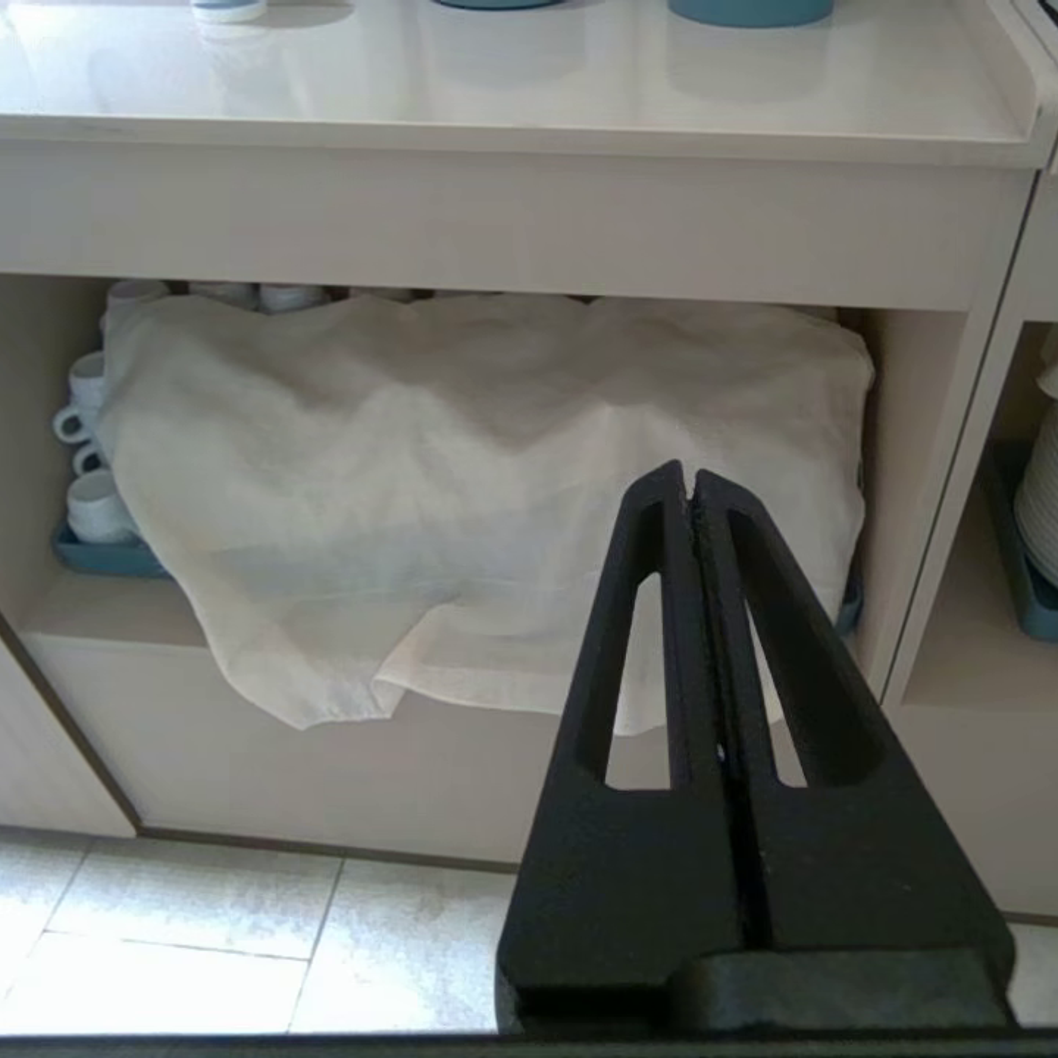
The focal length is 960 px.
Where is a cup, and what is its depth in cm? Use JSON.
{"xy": [99, 512], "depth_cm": 93.9}
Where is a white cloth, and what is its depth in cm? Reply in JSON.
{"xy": [379, 453], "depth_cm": 85.3}
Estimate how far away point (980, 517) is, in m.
1.007
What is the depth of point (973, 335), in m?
0.598
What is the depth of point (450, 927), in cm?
110.5
